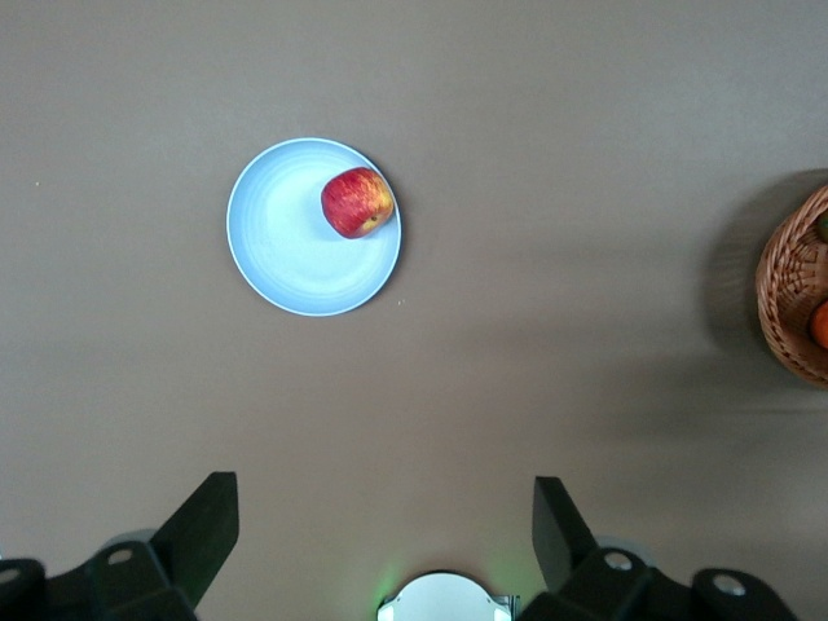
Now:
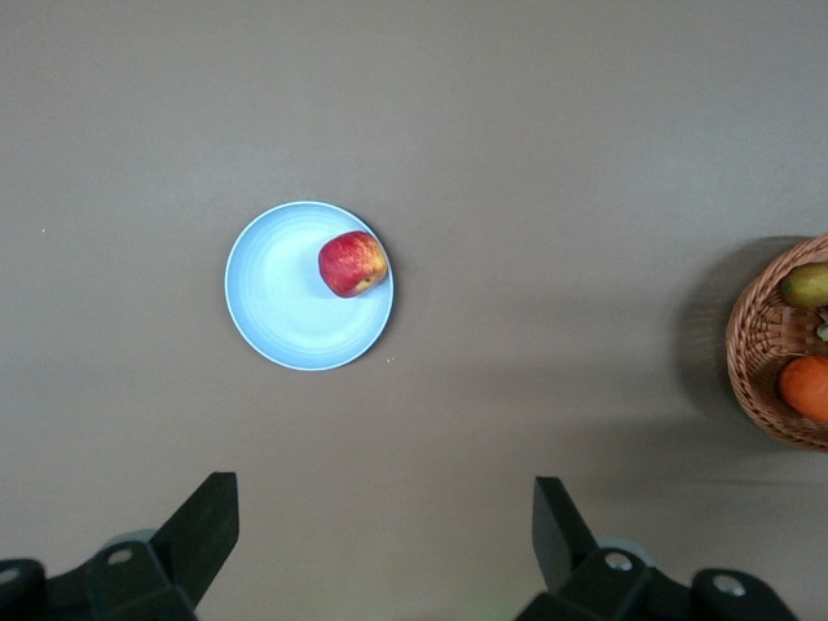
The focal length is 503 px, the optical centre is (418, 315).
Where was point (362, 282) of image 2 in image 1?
[368, 221]
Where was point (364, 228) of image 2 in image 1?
[367, 164]
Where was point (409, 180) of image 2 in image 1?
[413, 109]
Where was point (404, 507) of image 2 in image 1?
[422, 449]
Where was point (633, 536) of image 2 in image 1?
[654, 470]
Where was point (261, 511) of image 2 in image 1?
[281, 458]
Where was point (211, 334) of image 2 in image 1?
[217, 284]
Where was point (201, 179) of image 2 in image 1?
[193, 120]
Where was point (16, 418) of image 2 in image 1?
[33, 376]
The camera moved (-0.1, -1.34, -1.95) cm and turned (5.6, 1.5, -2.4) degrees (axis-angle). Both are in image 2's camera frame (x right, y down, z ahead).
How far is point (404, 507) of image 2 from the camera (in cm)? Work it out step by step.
Match in image 1: (422, 449)
Lens distortion: small
Without the rotation = (422, 449) rotated by (-5.6, -1.5, 2.4) degrees = (402, 503)
Shift in y = 503 - 507 = -4 px, too small to triangulate
Depth ~ 64.6 cm
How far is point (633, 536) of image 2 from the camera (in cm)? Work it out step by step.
Match in image 1: (654, 470)
Lens distortion: small
Without the rotation = (654, 470) rotated by (-5.6, -1.5, 2.4) degrees = (639, 533)
Shift in x = 639 - 633 = 6 px, too small to triangulate
Depth ~ 64.0 cm
